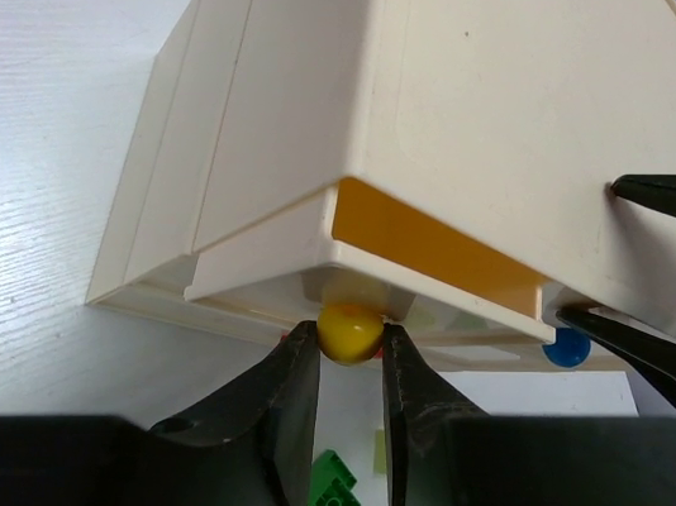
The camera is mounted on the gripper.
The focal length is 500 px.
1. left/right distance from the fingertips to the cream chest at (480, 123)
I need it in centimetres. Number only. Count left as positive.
-3.2
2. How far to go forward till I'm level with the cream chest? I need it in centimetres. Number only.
2.4
